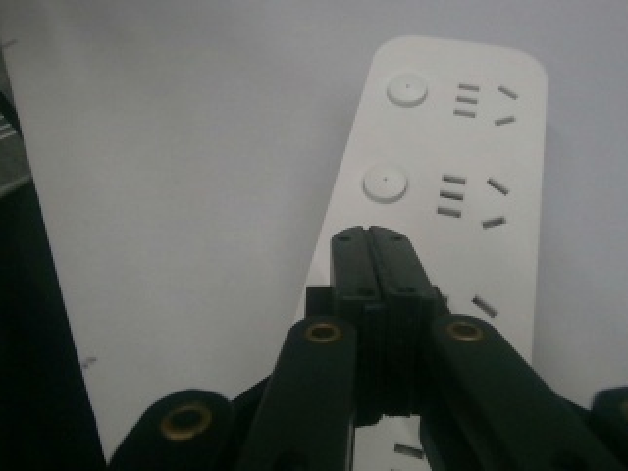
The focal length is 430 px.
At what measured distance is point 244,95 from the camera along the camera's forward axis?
0.211 metres

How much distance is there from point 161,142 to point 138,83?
0.143 feet

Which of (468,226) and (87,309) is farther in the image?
(87,309)

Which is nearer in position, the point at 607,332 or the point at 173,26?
the point at 607,332

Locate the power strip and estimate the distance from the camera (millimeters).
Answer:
[454,148], 149 millimeters

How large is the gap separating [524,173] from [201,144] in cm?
13.7

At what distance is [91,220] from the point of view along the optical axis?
18.4 cm

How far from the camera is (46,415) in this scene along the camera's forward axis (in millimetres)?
193

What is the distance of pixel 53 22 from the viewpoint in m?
0.246

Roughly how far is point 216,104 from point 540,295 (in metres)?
0.166

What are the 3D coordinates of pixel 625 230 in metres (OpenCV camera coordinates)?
(0.122, -0.002, 0.165)

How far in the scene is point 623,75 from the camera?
200mm

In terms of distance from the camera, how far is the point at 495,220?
0.135 meters

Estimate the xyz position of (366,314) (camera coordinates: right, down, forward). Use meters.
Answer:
(0.009, 0.014, 0.073)

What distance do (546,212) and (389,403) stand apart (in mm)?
130

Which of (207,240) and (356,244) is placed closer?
(356,244)

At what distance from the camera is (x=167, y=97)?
0.214m

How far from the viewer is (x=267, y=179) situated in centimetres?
18.8
